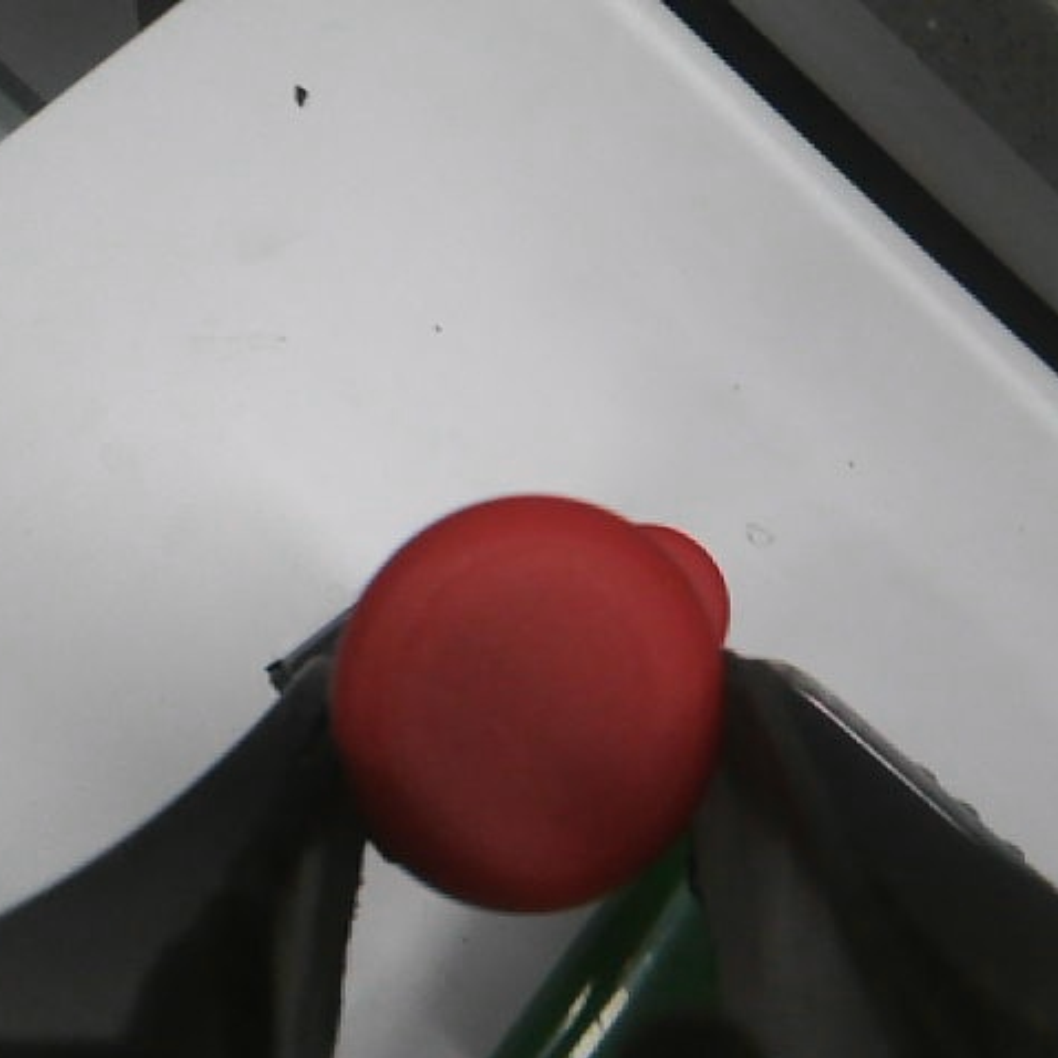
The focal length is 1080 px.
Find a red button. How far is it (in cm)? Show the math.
Location: (525, 685)
Opposite edges: (512, 909), (540, 496)
Apparent size = √((540 - 512)² + (909 - 496)²) = 414 px
Actual size ≈ 4.0 cm
Distance = focal length × actual size / apparent size = 1080 × 4.0 / 414 = 10.4 cm
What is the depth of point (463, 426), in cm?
31.2
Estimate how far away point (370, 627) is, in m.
0.104
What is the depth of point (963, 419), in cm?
35.4
